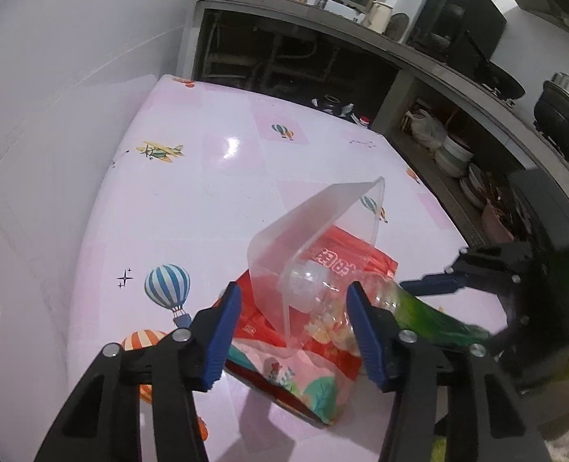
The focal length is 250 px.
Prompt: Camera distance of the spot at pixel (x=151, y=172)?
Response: Roughly 268 millimetres.

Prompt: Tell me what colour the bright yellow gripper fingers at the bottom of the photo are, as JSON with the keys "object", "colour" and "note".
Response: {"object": "gripper fingers", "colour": "black", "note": "The fingers are black, not bright yellow."}

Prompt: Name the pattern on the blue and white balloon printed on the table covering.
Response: vertical stripes

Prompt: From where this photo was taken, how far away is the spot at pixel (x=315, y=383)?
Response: Roughly 169 millimetres.

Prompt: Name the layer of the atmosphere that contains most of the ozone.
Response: the stratosphere

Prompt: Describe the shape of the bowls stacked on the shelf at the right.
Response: The bowls are round.

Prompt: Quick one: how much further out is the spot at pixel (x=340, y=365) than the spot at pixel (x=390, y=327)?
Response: Roughly 109 millimetres.

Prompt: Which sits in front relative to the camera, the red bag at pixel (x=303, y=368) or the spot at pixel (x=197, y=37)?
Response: The red bag at pixel (x=303, y=368).

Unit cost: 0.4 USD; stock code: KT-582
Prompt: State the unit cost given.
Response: 0.4 USD

